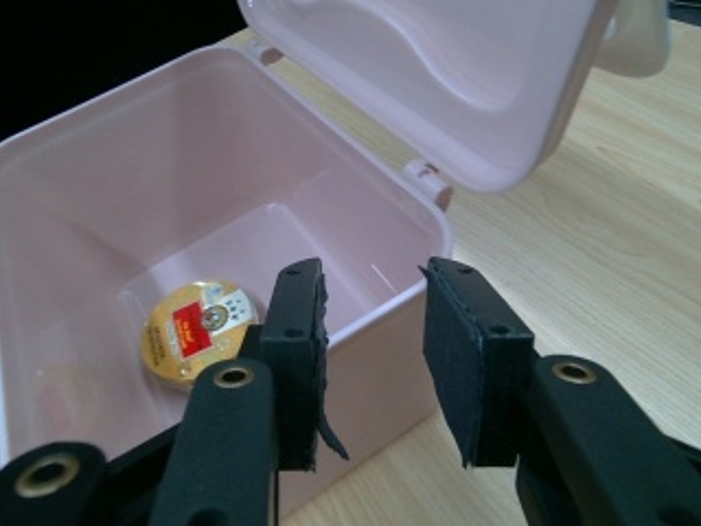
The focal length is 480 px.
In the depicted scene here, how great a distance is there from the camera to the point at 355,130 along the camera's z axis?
1.358 ft

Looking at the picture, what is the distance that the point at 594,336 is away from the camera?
26.4 cm

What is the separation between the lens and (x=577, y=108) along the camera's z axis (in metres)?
0.384

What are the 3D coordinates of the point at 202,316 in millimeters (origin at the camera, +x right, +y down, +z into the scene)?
(-89, 32, 283)

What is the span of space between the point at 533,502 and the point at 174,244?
0.320 metres

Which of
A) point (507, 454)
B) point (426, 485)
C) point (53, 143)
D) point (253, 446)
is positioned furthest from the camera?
point (53, 143)

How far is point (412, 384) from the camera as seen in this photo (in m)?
0.206

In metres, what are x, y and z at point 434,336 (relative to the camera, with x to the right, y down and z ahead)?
(0.017, 0.015, 0.095)

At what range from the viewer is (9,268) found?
0.683ft

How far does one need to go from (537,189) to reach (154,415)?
0.288m

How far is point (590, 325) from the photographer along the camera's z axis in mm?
269

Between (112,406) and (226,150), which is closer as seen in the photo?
(112,406)

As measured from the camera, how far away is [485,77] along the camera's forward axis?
0.157 m

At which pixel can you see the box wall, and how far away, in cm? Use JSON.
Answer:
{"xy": [93, 209], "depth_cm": 29.4}

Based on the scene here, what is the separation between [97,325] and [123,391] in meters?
0.046

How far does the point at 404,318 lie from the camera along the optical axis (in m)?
0.157

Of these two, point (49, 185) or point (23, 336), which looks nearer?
point (23, 336)

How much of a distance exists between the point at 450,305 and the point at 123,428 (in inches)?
8.51

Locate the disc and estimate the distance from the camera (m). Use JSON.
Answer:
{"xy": [202, 329], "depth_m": 0.277}
